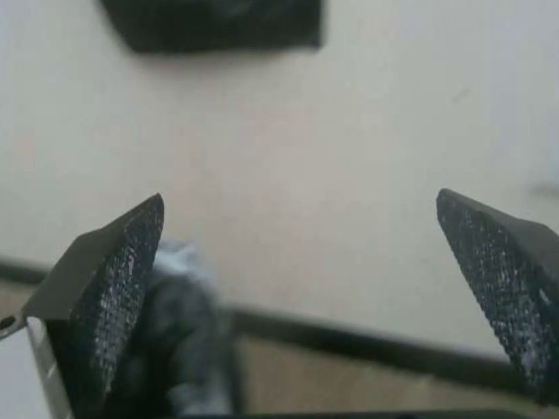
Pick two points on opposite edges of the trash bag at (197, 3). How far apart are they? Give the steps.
Physical size ≈ 27.1 cm
Edge pixels: (102, 3), (321, 3)
Size in the image = 321 - 102 = 219 px
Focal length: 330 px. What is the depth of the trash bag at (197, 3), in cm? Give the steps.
Distance = focal length * physical size / size in the image = 330 * 27.1 / 219 = 40.8 cm
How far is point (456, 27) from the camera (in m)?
0.356
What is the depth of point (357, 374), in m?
0.568
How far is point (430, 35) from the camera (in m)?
0.367
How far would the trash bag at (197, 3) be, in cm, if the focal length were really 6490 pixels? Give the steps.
Distance = focal length * physical size / size in the image = 6490 * 27.1 / 219 = 803.1 cm
